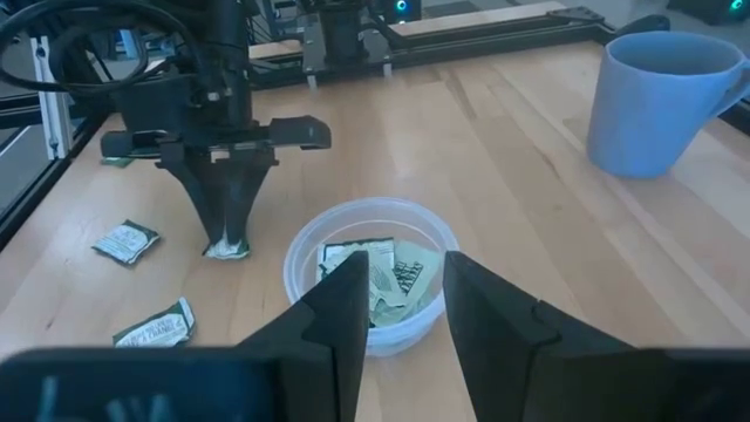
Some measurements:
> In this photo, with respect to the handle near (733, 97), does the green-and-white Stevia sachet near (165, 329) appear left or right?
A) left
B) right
A) left
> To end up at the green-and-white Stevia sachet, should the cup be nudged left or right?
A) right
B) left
B) left
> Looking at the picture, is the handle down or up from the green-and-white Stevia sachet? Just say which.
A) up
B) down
A) up
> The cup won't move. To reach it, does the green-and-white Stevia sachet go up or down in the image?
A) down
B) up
B) up
